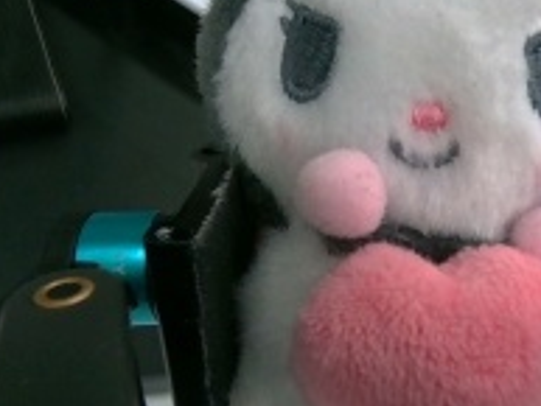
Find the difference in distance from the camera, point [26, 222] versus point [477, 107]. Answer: 0.179 meters, approximately.
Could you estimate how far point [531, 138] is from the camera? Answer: Depth: 0.072 meters.
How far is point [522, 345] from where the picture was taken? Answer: Roughly 0.064 meters from the viewpoint.
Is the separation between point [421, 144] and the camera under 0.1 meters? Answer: yes
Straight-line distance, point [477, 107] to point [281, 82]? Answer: Best guess: 0.026 meters.
